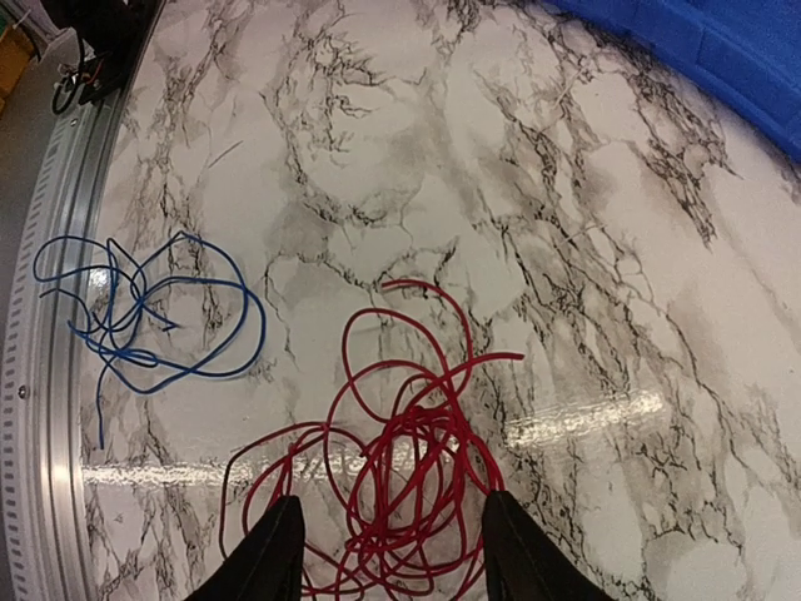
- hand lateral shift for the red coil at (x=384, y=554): 0.003 m left
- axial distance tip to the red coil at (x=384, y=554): 0.039 m
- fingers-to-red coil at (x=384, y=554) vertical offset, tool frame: 0.086 m down
